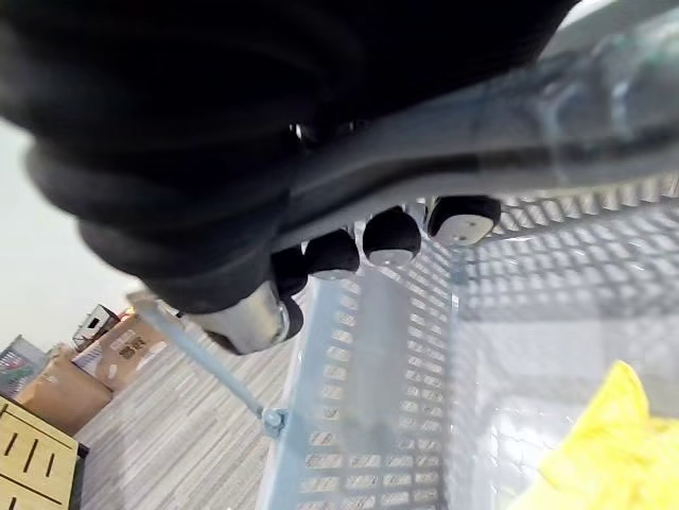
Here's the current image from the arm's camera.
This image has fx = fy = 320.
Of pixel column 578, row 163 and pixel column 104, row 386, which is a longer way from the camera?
It's pixel column 104, row 386.
